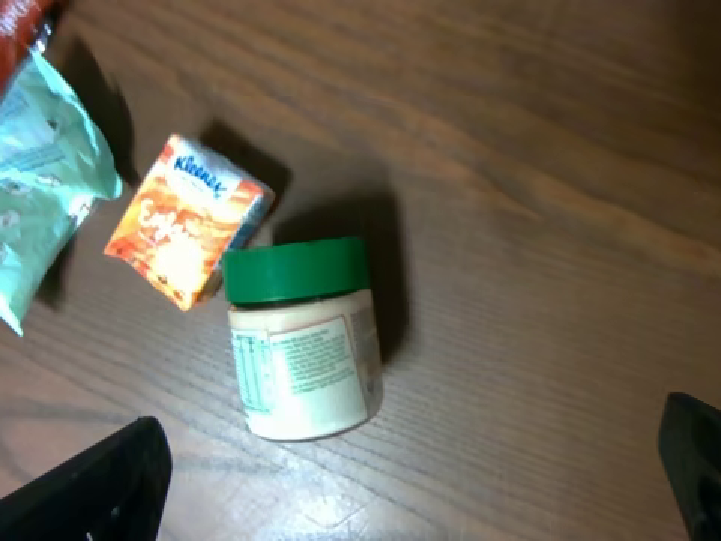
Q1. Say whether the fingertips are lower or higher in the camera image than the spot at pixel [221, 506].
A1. Higher.

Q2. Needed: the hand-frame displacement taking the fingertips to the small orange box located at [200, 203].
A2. 9.8 cm to the left, 0.2 cm up and 15.5 cm forward.

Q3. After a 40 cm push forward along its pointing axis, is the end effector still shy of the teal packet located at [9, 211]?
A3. Nope.

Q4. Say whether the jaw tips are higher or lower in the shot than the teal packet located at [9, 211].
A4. Lower.

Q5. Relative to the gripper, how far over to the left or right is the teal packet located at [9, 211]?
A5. 19.2 cm to the left.

